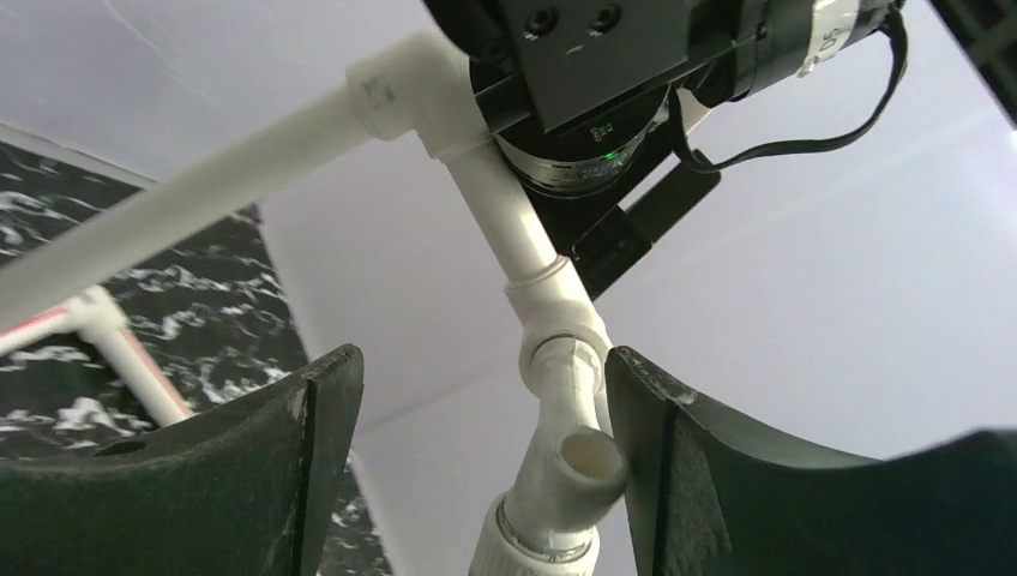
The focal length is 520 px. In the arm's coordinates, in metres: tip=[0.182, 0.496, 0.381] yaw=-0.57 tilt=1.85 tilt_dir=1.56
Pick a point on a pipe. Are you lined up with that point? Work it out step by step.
Pipe: at (167, 213)
Spot straight below the gripper: below the image
Error right in the image ~ -0.095 m
Error up in the image ~ 0.085 m
Image right, in the arm's axes = (cos(yaw), sin(yaw)) = (cos(-0.57), sin(-0.57)) = (0.842, -0.540)
Image up, in the arm's axes = (-sin(yaw), cos(yaw)) = (0.540, 0.842)
Move = error right * image right + error up * image up = -0.095 * (0.842, -0.540) + 0.085 * (0.540, 0.842) = (-0.034, 0.123) m
New position = tip + move = (0.182, 0.496) + (-0.034, 0.123) = (0.148, 0.619) m
Distance to move = sqrt((-0.034)**2 + 0.123**2) = 0.128 m
Lined up (within 0.02 m)? 0.128 >= 0.02, so no
